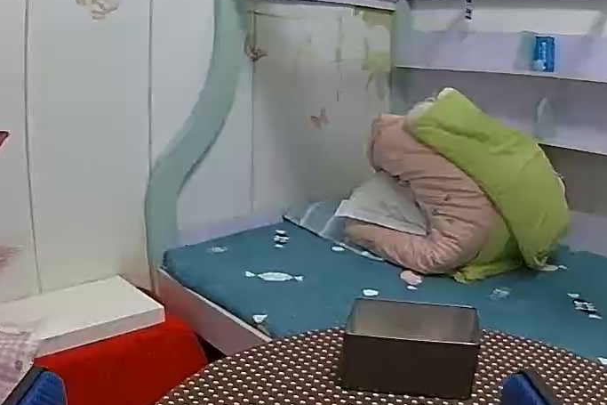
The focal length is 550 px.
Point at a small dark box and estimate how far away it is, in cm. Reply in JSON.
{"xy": [398, 346], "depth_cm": 53.8}
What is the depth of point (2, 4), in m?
1.30
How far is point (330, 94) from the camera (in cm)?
212.2
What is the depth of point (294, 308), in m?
1.42
